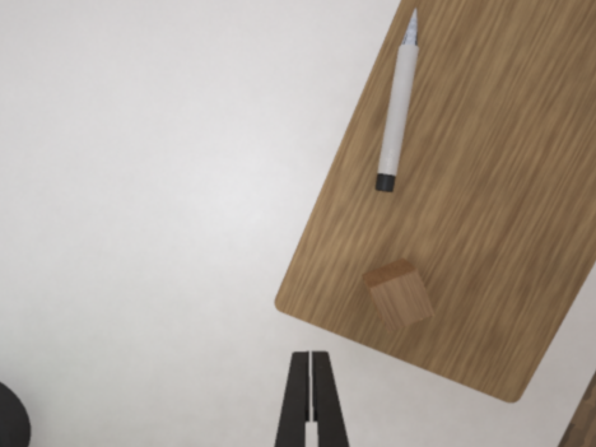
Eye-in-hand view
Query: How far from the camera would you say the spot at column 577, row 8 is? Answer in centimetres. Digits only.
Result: 21.0
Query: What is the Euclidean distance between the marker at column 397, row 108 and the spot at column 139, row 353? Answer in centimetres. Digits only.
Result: 25.2
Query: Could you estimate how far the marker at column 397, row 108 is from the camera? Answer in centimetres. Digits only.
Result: 20.9
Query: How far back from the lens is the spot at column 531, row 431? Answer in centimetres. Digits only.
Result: 24.9
